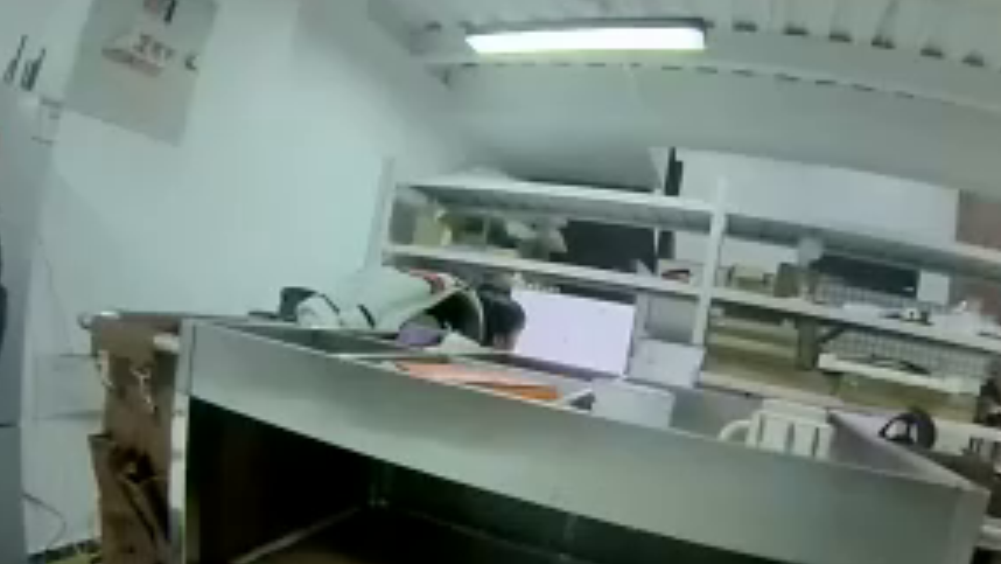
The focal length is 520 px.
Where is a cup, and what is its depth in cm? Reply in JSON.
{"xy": [796, 429], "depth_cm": 42.4}
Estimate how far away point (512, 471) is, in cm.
39.8
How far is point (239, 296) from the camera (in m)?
2.067
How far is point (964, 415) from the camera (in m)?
2.126
